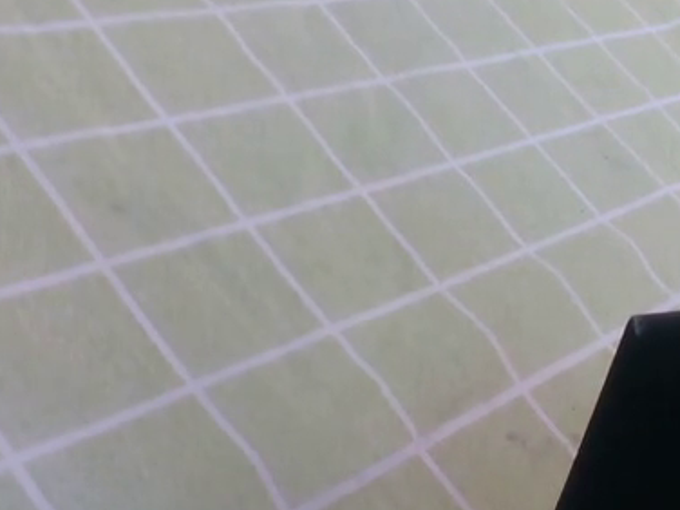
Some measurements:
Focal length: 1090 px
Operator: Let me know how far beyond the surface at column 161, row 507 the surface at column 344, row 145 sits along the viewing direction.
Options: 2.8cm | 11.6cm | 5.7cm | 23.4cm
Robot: 11.6cm
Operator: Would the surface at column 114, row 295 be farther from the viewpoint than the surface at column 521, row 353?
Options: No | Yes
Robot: No
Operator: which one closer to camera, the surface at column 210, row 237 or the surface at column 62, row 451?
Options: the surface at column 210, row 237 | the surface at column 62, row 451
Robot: the surface at column 62, row 451
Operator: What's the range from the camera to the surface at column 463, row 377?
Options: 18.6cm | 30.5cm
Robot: 30.5cm
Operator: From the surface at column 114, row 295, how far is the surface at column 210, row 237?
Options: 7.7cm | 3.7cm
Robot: 3.7cm
